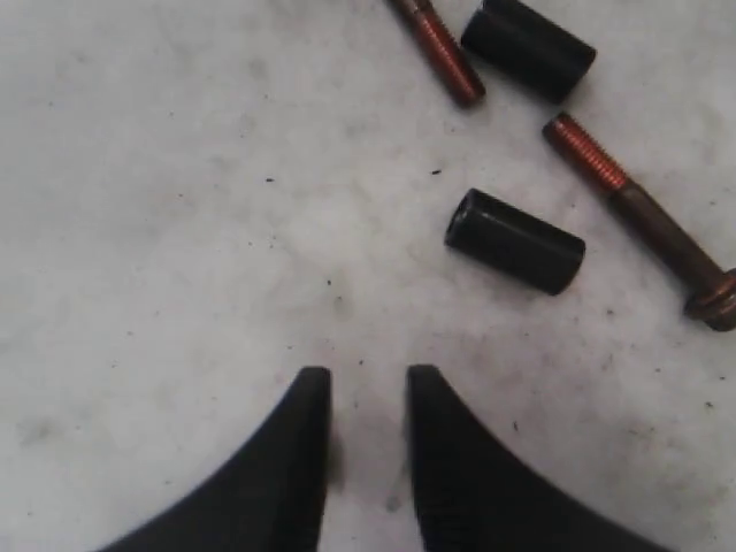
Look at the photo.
The photo places the loose black sleeve @ column 515, row 242 at a depth of 14.9 centimeters.
Taking its longest dimension, the loose black sleeve @ column 515, row 242 measures about 3.6 centimeters.
Side to side, the width of the loose black sleeve @ column 515, row 242 is about 1.7 centimeters.
From the lens, the bolt @ column 644, row 220 is about 15.8 centimeters away.
